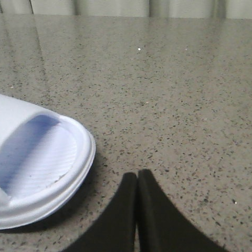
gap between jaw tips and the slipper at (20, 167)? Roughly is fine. 9 cm.
